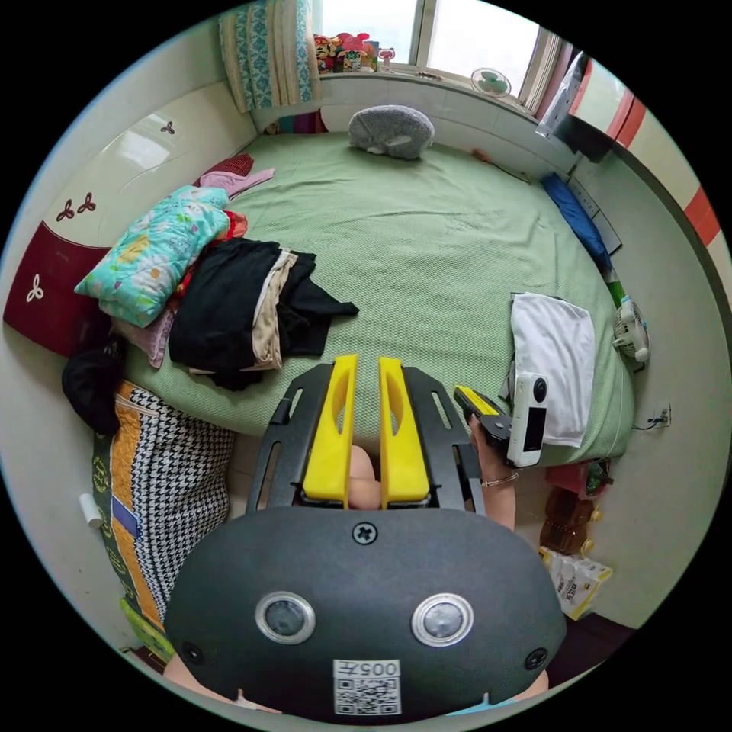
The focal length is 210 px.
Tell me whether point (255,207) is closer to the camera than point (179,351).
no
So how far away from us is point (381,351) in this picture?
It's roughly 21.6 in from the lens.
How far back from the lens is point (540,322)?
Point (540,322) sits about 19.0 in away.
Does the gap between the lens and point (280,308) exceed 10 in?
yes
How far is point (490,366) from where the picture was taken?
It's about 21.3 in away.
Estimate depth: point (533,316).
19.6 in.
